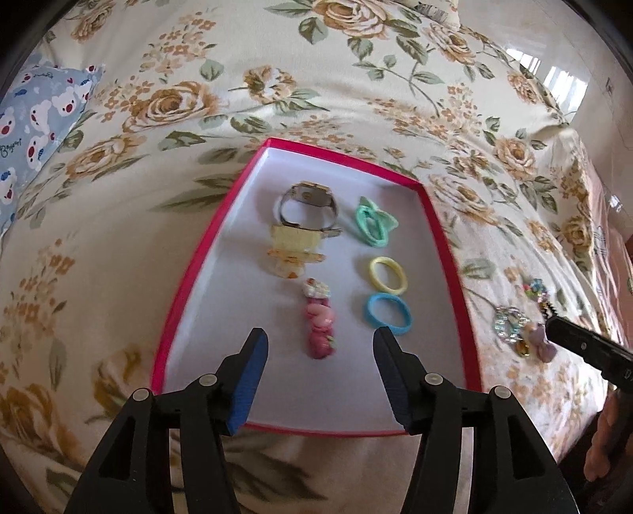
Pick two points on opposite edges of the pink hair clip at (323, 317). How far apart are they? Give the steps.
True size ≈ 1.8 cm
Edge pixels: (308, 319), (334, 316)
Size in pixels = √((334 - 308)² + (319 - 316)²) = 26 px
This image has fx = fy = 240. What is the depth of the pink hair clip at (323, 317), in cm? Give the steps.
Depth = focal length × true size / size in pixels = 240 × 1.8 / 26 = 16.6 cm
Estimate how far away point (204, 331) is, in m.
0.144
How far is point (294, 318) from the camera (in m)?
0.169
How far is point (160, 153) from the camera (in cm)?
26.0
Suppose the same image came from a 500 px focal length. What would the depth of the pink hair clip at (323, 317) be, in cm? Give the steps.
Depth = focal length × true size / size in pixels = 500 × 1.8 / 26 = 34.6 cm
